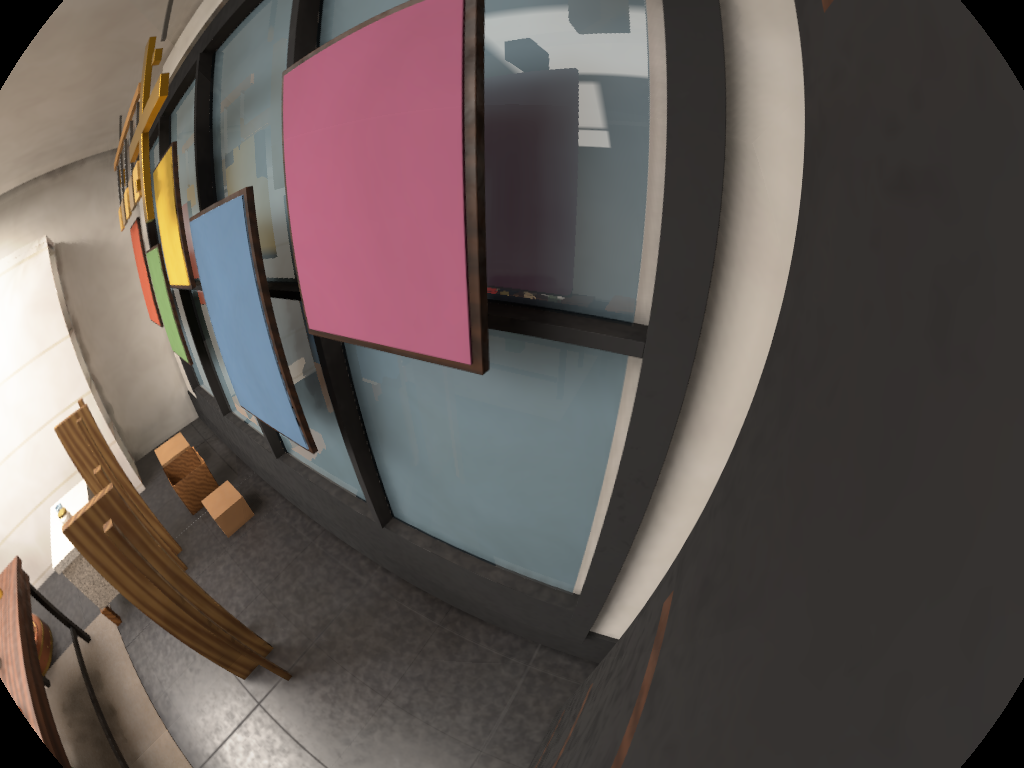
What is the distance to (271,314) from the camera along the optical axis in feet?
2.283

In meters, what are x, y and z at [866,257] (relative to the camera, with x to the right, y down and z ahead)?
(0.132, -0.047, 0.079)

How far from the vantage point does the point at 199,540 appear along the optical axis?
1.677 m

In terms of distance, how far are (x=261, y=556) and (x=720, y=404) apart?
2527mm

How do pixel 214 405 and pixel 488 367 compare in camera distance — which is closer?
pixel 488 367

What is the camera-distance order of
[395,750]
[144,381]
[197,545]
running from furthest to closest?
1. [144,381]
2. [197,545]
3. [395,750]

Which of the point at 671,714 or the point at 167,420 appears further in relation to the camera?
the point at 167,420

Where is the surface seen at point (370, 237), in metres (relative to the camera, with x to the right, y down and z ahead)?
(-0.200, -0.207, 0.446)

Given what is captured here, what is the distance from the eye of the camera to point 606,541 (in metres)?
0.756

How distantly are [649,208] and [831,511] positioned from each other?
519mm

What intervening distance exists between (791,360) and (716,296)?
40.4 cm

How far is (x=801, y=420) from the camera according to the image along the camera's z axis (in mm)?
129

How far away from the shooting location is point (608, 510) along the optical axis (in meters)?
0.705

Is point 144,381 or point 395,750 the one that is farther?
point 144,381

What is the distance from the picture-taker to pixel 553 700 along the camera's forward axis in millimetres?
1154

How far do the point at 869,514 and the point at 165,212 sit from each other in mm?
1832

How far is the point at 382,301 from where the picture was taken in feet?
1.614

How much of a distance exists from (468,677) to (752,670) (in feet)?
5.725

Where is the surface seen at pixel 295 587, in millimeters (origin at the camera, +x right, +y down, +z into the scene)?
(-1263, 1187, 1570)

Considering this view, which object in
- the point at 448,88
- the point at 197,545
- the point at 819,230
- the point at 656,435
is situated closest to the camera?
the point at 819,230

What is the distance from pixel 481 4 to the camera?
0.239 meters

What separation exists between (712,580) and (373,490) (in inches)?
49.03

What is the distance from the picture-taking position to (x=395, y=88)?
12.58 inches
